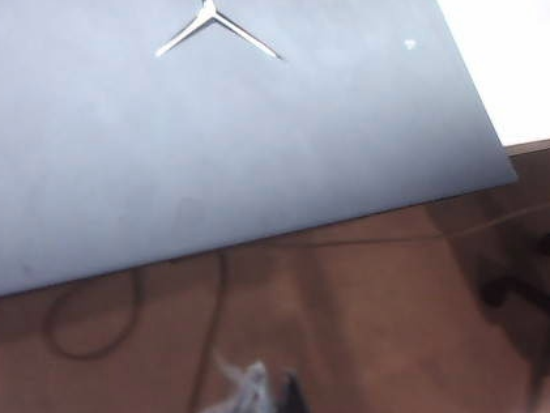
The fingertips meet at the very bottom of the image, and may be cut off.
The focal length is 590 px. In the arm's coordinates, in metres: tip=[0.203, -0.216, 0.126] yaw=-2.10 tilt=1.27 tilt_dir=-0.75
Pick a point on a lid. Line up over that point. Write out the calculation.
Lid: at (97, 130)
Where the gripper would land: below the picture
Offset right in the picture ≈ -0.026 m
Offset up in the picture ≈ 0.095 m
Picture right, in the arm's axes = (cos(yaw), sin(yaw)) = (cos(-2.10), sin(-2.10)) = (-0.505, -0.863)
Picture up, in the arm's axes = (-sin(yaw), cos(yaw)) = (0.863, -0.505)
Move = offset right * picture right + offset up * picture up = -0.026 * (-0.505, -0.863) + 0.095 * (0.863, -0.505) = (0.095, -0.026) m
Goal = tip + move = (0.203, -0.216) + (0.095, -0.026) = (0.298, -0.242) m
Length of the move = sqrt(0.095^2 + (-0.026)^2) = 0.098 m
Lined up already (within 0.02 m)? 0.098 >= 0.02, so no
